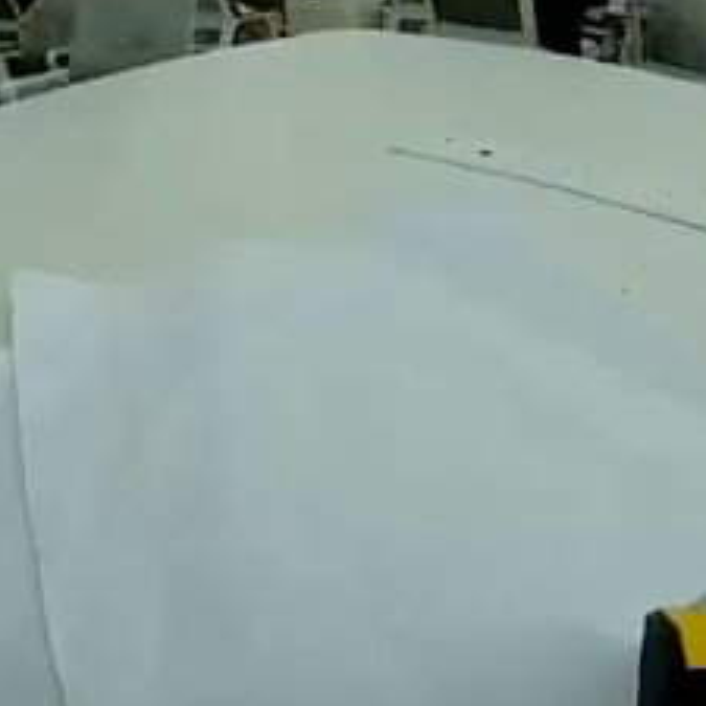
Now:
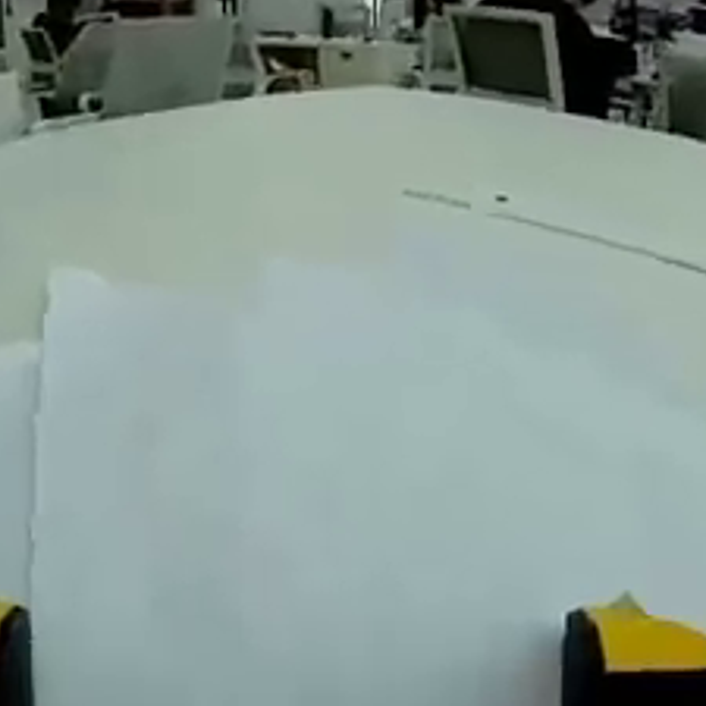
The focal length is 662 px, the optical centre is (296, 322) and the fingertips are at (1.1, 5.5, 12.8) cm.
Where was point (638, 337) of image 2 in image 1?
[629, 307]
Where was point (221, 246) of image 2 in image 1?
[202, 226]
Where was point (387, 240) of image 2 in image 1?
[371, 209]
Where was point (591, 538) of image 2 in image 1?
[582, 520]
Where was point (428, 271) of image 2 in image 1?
[414, 243]
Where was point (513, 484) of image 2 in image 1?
[508, 472]
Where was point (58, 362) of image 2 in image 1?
[44, 369]
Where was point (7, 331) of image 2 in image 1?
out of view
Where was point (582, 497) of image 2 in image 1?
[576, 481]
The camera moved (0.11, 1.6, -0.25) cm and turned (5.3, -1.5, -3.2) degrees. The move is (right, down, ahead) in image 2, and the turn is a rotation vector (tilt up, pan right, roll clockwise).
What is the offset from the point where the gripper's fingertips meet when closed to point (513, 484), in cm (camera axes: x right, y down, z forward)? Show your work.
Match in image 1: (508, 472)
Lens distortion: noticeable, but triangulation still works here
Without the rotation = (508, 472) rotated by (-5.3, 1.5, 3.2) degrees = (522, 552)
Disparity in y = 552 - 484 = 68 px
Pixels from centre = 552 - 322 = 230 px
Depth = (focal length · move down - pixels from centre · move ahead) / disparity = (662 · 1.6 - 230 · (-0.25)) / 68 = (1059.2 - (-57.5)) / 68 = 1116.7 / 68 = 16.4 cm
Right of the camera ≈ 5.7 cm
Down from the camera ≈ 4.3 cm
From the fingertips = (right, down, depth) - fingertips = (5.7, 4.3, 16.4) - (1.1, 5.5, 12.8) = (4.6, -1.2, 3.6) cm
Between the fingers? no
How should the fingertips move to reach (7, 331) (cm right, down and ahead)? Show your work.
Match in image 1: out of view, so can't triangulate
Depth ≈ 23.8 cm
Right of the camera ≈ -11.1 cm
Down from the camera ≈ 0.3 cm
From the fingertips = (right, down, depth) - fingertips = (-11.1, 0.3, 23.8) - (1.1, 5.5, 12.8) = (-12.2, -5.2, 11.0) cm
Between the fingers? no
